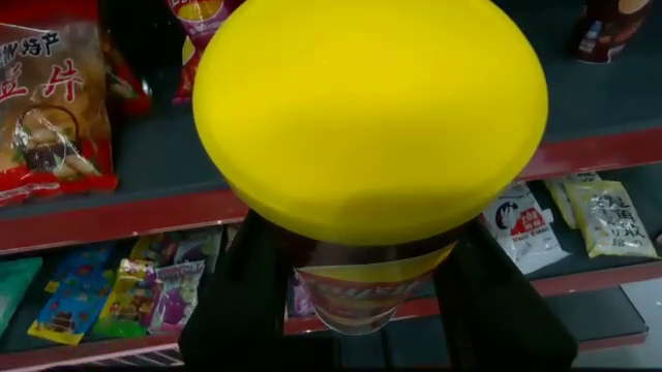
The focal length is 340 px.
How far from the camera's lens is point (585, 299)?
3.375ft

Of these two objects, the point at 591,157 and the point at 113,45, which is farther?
the point at 113,45

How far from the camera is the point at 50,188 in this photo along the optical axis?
37.5 cm

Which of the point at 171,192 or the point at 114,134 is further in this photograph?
the point at 114,134

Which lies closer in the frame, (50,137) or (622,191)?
(50,137)

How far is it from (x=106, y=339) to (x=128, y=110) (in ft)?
1.599

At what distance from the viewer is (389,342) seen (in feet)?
3.265

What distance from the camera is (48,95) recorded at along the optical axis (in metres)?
0.381

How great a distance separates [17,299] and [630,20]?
3.855 ft

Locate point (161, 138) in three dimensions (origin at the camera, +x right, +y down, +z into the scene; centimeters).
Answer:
(-21.9, -6.8, 43.1)

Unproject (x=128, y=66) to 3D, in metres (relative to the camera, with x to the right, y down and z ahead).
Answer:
(-0.294, -0.180, 0.482)

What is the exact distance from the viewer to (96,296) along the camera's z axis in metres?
0.733

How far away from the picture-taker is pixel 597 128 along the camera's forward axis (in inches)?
13.81

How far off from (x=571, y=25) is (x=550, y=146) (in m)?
0.287

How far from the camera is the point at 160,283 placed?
730 millimetres

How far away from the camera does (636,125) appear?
348mm

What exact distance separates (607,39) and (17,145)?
28.07 inches
